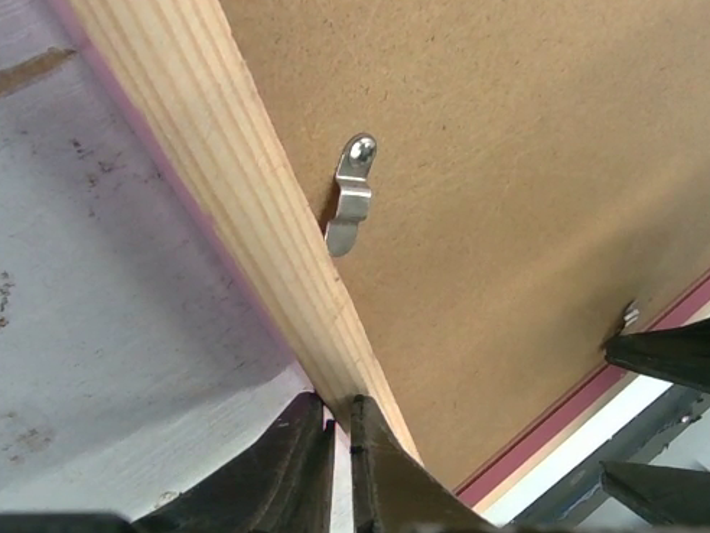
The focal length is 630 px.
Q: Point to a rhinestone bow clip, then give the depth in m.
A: rhinestone bow clip not visible
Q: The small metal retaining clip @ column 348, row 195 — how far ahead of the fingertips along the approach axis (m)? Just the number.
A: 0.015
